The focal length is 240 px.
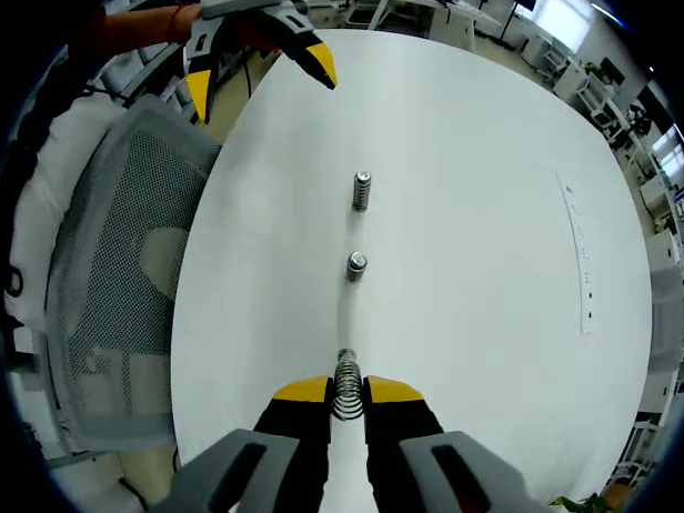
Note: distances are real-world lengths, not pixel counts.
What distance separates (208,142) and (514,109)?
0.601 meters

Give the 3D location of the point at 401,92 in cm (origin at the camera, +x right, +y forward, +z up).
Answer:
(9.9, 32.3, 28.5)

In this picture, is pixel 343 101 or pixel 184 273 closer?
pixel 184 273

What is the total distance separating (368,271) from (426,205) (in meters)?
0.107

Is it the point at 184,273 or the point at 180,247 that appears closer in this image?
the point at 184,273

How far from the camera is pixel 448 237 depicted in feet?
0.809

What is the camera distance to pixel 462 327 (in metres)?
0.218

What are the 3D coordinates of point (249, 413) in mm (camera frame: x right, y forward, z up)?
(-102, 196, -167)

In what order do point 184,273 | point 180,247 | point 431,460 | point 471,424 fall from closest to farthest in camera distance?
point 431,460 → point 471,424 → point 184,273 → point 180,247

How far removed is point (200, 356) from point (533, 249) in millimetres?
442

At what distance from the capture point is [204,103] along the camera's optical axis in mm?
122

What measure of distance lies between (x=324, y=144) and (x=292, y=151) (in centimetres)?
4.3

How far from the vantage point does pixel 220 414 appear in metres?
0.193

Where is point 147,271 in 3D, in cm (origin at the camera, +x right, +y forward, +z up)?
(-26.4, 23.4, -1.6)

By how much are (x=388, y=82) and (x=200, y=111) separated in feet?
1.143

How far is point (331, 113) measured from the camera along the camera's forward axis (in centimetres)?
30.5

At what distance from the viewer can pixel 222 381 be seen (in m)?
0.205

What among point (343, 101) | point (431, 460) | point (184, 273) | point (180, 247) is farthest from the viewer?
point (343, 101)

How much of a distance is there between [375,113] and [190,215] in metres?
0.315

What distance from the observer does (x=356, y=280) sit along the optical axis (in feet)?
0.764

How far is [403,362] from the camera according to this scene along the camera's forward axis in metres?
0.210

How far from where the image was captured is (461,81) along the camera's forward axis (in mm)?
348
